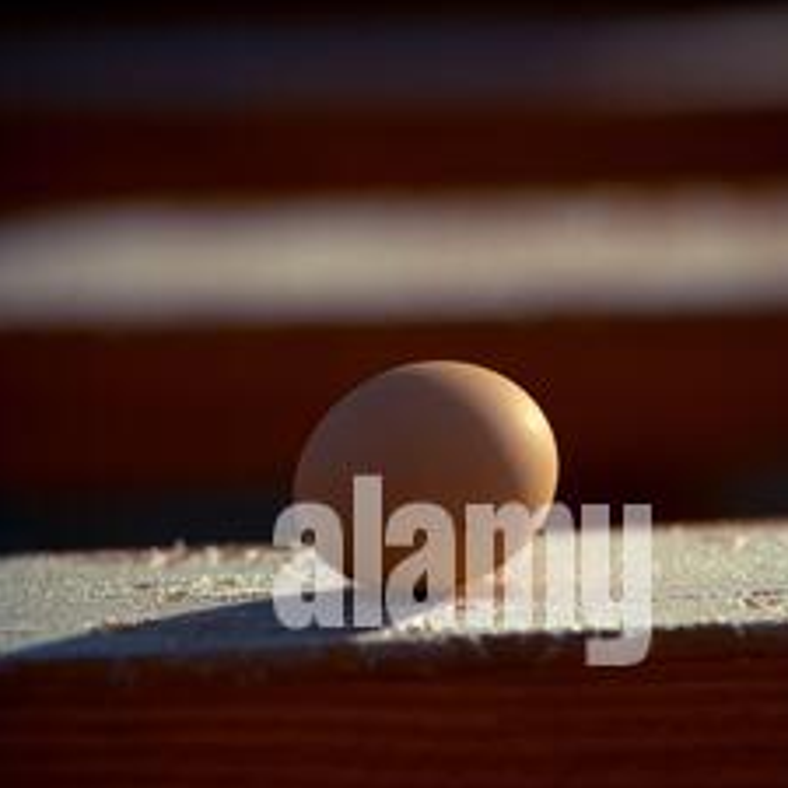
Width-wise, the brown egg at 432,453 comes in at 4.7cm.
